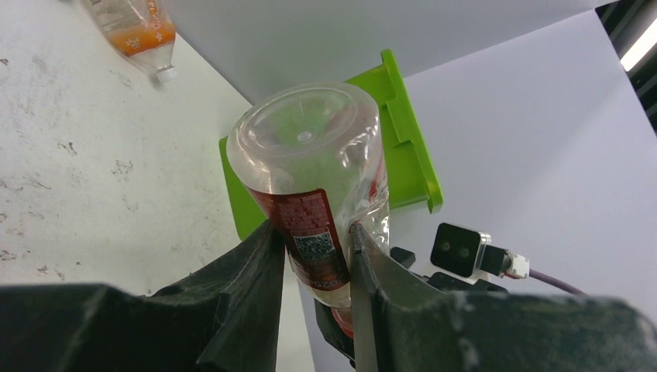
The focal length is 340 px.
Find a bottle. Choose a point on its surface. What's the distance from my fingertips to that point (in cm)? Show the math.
Where the fingertips would meet: pixel (315, 228), depth ≈ 14.9 cm
Bottle: pixel (135, 23), depth ≈ 45.7 cm
Forward = object depth − fingertip depth = 45.7 − 14.9 = 30.8 cm
Right of the fingertips ≈ -25.8 cm
Down from the fingertips ≈ -24.6 cm
Distance = √(forward² + right² + down²) = √(30.8² + (-25.8)² + (-24.6)²) = 47.1 cm
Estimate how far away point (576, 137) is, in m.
0.83
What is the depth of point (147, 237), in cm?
42.9
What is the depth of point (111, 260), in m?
0.37
